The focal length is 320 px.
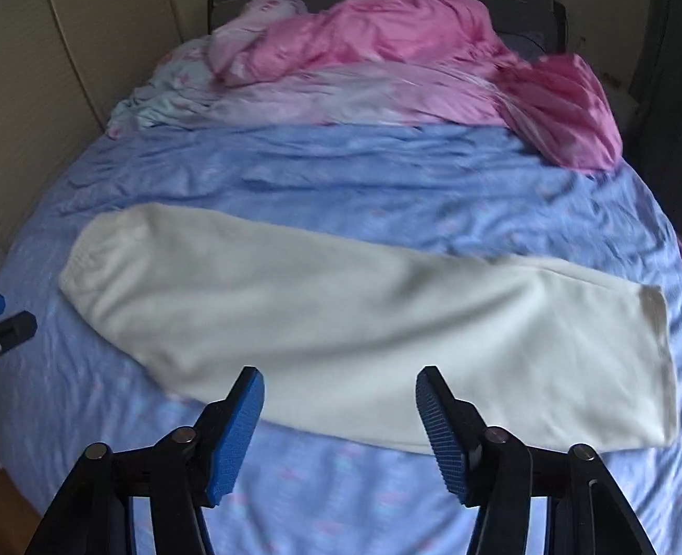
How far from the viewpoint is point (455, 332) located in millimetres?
349

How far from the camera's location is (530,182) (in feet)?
1.49

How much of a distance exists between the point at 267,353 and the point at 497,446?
310 millimetres

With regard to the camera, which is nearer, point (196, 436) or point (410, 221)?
point (196, 436)

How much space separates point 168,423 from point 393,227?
384mm

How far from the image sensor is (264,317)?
1.218 feet

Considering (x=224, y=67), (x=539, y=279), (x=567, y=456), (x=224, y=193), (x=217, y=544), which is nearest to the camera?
(x=567, y=456)

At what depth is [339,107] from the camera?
0.56 meters

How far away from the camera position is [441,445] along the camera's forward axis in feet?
0.28

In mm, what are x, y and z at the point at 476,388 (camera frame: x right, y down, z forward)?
(146, 119, 312)

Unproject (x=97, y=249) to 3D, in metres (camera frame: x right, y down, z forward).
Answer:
(-0.403, -0.050, 0.421)

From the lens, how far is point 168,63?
2.777 ft

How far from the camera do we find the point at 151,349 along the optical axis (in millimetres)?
340

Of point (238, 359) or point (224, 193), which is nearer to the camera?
point (238, 359)

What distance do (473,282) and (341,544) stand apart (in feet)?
1.10

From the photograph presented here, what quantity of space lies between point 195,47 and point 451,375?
3.993 feet

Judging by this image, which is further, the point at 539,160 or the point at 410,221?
the point at 539,160

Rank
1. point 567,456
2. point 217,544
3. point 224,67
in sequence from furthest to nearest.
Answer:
point 224,67 → point 217,544 → point 567,456

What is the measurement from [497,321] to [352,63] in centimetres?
60.9

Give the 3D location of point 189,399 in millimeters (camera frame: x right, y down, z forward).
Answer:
(-165, 132, 307)

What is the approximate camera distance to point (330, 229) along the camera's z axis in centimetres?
43.6

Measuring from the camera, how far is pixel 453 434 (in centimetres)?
7.8

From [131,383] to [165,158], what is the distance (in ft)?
1.45
